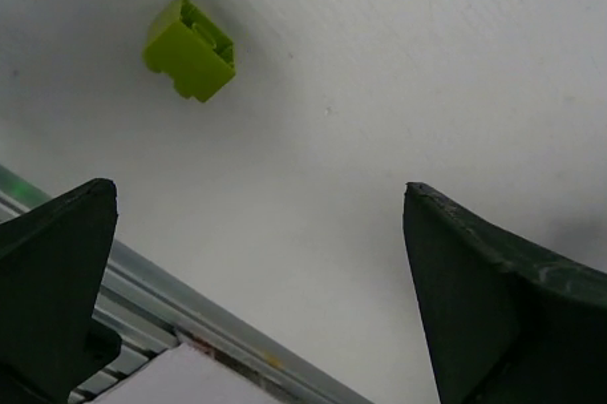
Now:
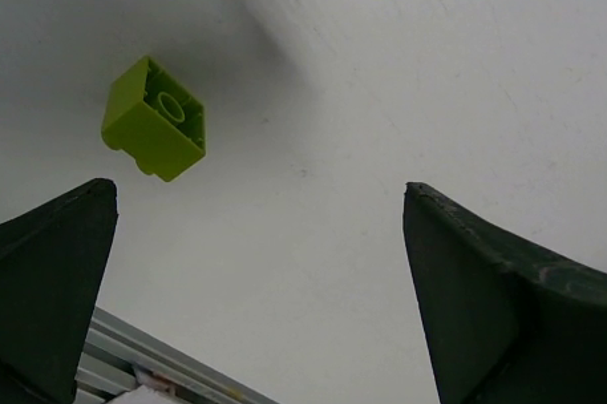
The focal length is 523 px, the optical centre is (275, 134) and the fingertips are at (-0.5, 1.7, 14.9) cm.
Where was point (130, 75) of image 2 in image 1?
[167, 7]
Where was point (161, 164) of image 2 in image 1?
[197, 83]
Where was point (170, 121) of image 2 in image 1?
[203, 42]
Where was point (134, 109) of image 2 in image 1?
[171, 28]
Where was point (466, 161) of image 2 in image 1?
[482, 96]
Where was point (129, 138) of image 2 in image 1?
[167, 58]
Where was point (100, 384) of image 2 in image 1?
[144, 341]
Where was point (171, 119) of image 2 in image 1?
[205, 42]
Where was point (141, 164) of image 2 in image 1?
[179, 85]
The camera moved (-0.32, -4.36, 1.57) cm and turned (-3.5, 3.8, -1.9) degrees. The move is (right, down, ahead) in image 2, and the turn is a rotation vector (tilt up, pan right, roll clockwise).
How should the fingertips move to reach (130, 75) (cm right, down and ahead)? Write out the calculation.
In image 1: (167, 7)
Lens distortion: small
Without the rotation = (167, 7) rotated by (3.5, -3.8, 1.9) degrees = (133, -34)
Parallax in y = -34 - 75 = -109 px
Pixels from centre = -34 - 134 = -168 px
Depth = (focal length × move down - pixels from centre × move ahead) / parallax = (523 × (-4.36) - (-168) × 1.57) / (-109) = (-2280.28 - (-263.76)) / (-109) = -2016.52 / (-109) = 18.5 cm
Right of the camera = (x - centre x) × depth / focal length = (130 - 275) × 18.5 / 523 = -5.1 cm
Down from the camera = (y - centre y) × depth / focal length = (75 - 134) × 18.5 / 523 = -2.1 cm
Offset = (right, down, depth) - fingertips = (-5.1, -2.1, 18.5) - (-0.5, 1.7, 14.9) = (-4.6, -3.8, 3.6) cm
Would closing now pinch that exact spot? no
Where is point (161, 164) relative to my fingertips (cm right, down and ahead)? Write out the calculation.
In image 1: (197, 83)
Lens distortion: small
Without the rotation = (197, 83) rotated by (3.5, -3.8, 1.9) degrees = (163, 46)
Parallax in y = 46 - 164 = -118 px
Pixels from centre = 46 - 134 = -88 px
Depth = (focal length × move down - pixels from centre × move ahead) / parallax = (523 × (-4.36) - (-88) × 1.57) / (-118) = (-2280.28 - (-138.16)) / (-118) = -2142.12 / (-118) = 18.2 cm
Right of the camera = (x - centre x) × depth / focal length = (161 - 275) × 18.2 / 523 = -4.0 cm
Down from the camera = (y - centre y) × depth / focal length = (164 - 134) × 18.2 / 523 = 1.0 cm
Offset = (right, down, depth) - fingertips = (-4.0, 1.0, 18.2) - (-0.5, 1.7, 14.9) = (-3.5, -0.7, 3.3) cm
Would closing now pinch that exact spot? no
